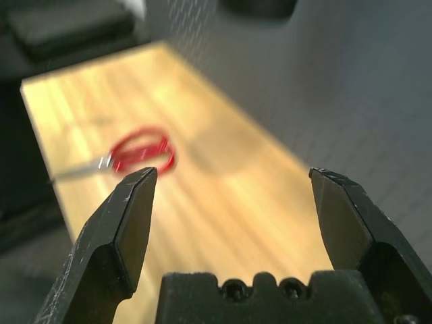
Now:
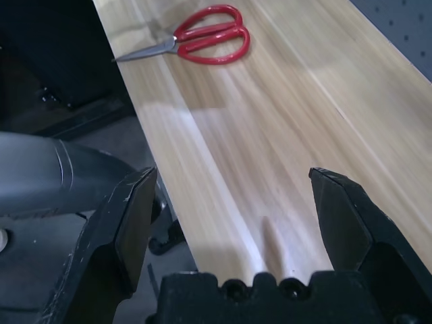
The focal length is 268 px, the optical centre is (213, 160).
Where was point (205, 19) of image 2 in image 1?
[137, 139]
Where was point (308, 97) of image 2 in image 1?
[227, 200]
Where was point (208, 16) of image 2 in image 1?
[140, 136]
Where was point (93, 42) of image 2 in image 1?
[34, 153]
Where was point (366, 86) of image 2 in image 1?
[273, 187]
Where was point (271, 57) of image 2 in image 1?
[195, 168]
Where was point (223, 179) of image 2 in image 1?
[155, 287]
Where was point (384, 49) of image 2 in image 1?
[282, 156]
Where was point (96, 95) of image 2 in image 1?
[33, 204]
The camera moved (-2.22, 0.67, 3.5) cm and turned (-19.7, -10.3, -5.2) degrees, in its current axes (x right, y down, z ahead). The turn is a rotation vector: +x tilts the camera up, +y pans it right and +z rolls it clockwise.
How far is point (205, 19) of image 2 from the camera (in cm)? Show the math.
Same point in image 1: (137, 139)
Lens distortion: small
Corrected for the turn = (137, 139) rotated by (19.7, 10.3, 5.2) degrees = (189, 37)
Shift in y = 37 - 19 = 18 px
Pixels from centre = 37 - 160 = -123 px
Depth = (focal length * move down - pixels from centre * move ahead) / shift = (268 * 0.67 - (-123) * 3.5) / 18 = (179.56 - (-430.5)) / 18 = 610.06 / 18 = 33.9 cm
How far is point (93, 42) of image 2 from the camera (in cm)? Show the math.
Same point in image 1: (34, 153)
Lens distortion: small
Corrected for the turn = (34, 153) rotated by (19.7, 10.3, 5.2) degrees = (92, 47)
Shift in y = 47 - 42 = 5 px, too small to triangulate
Depth: about 82.4 cm
